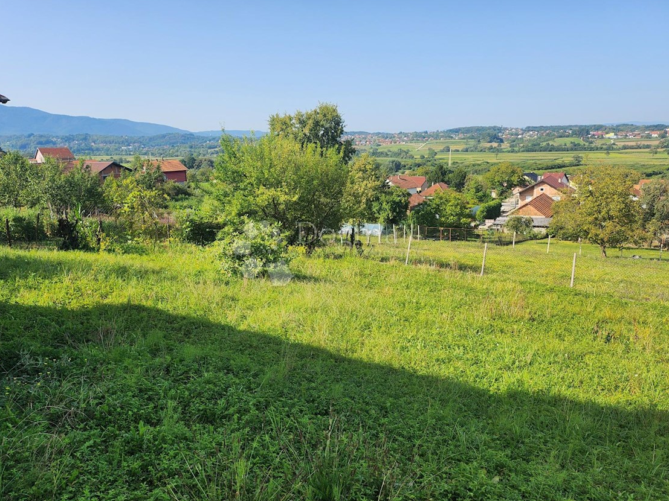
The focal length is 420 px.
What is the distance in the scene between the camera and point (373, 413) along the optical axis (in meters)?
4.89

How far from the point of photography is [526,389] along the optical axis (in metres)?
6.42

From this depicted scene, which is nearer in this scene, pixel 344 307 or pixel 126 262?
pixel 344 307

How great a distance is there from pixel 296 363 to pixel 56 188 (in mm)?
25670

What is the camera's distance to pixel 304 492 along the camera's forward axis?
10.7 ft

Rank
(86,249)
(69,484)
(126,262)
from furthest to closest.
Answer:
(86,249) → (126,262) → (69,484)

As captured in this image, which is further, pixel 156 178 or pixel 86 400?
pixel 156 178

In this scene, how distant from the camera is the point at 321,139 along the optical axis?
48.0m

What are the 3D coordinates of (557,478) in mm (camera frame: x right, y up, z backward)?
(2060, -2116, -3938)

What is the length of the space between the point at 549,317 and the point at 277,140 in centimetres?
1180

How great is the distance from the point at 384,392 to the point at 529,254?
27004 millimetres

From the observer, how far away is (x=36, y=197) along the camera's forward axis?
24.6 metres

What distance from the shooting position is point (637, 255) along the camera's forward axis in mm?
36281

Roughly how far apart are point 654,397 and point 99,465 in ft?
25.3

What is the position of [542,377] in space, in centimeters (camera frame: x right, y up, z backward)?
(338, -206, -691)

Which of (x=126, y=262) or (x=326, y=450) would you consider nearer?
(x=326, y=450)

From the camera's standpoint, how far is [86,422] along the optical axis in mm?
3880

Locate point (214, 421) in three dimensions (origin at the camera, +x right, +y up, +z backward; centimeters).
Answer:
(-122, -175, -429)

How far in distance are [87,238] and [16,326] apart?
8.56 m

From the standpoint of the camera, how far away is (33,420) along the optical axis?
3.81 m

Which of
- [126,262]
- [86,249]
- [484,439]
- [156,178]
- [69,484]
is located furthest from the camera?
[156,178]

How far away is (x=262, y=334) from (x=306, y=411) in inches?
111

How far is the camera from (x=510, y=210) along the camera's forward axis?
74.0 meters
